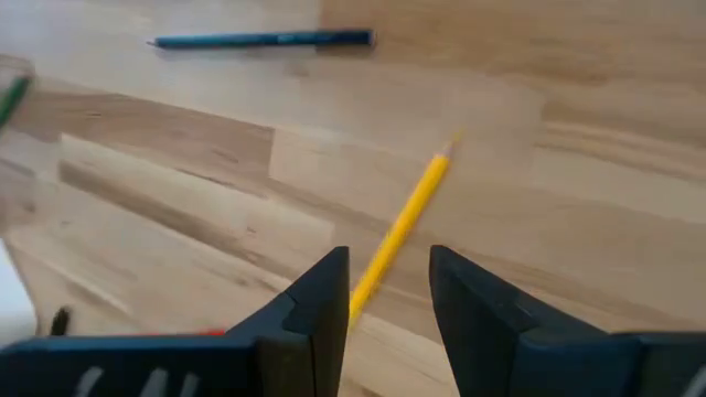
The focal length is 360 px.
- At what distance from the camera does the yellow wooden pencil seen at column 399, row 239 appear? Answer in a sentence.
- The distance from the camera to the yellow wooden pencil seen at column 399, row 239 is 19 cm.
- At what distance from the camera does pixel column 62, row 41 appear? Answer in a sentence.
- The distance from the camera to pixel column 62, row 41 is 30 cm.
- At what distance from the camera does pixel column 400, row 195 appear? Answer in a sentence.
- The distance from the camera to pixel column 400, row 195 is 18 cm.
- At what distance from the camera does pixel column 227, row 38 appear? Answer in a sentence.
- The distance from the camera to pixel column 227, row 38 is 22 cm.
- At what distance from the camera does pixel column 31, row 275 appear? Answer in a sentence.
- The distance from the camera to pixel column 31, row 275 is 36 cm.
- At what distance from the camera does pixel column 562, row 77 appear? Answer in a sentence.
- The distance from the camera to pixel column 562, row 77 is 15 cm.
